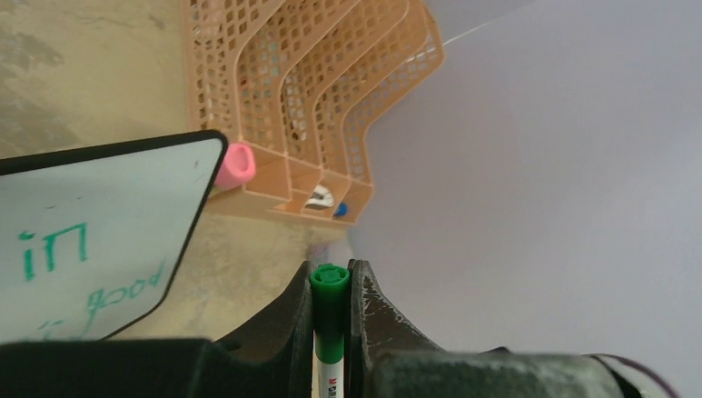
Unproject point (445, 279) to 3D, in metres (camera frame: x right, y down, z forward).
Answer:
(0.170, 0.145, 0.698)

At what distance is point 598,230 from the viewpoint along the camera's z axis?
1.909ft

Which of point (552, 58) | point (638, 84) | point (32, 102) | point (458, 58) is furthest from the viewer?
point (458, 58)

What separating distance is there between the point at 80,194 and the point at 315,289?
16.4 cm

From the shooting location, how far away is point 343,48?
0.597m

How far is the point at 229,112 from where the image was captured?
0.478 metres

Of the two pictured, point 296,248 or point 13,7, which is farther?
point 296,248

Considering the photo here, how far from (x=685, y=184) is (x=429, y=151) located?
39.9 centimetres

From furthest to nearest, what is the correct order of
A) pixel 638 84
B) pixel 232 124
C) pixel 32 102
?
pixel 638 84 → pixel 232 124 → pixel 32 102

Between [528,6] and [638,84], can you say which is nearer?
[638,84]

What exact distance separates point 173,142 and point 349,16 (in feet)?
1.448

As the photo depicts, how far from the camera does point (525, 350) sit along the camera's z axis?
0.608 metres

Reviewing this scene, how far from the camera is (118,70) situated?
1.464 feet

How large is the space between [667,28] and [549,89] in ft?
0.585

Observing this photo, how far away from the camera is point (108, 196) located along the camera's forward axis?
0.745 ft

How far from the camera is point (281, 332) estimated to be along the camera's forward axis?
0.272 feet

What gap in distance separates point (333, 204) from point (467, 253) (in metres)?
0.252

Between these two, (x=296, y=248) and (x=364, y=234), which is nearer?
(x=296, y=248)

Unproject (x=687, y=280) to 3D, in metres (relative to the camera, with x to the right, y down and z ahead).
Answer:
(0.460, 0.111, 0.515)

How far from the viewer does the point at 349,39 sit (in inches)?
23.36

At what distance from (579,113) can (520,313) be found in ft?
1.119

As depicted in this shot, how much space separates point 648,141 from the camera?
56.8 cm

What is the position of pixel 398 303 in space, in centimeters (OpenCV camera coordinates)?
(9.0, 19.8, 73.9)
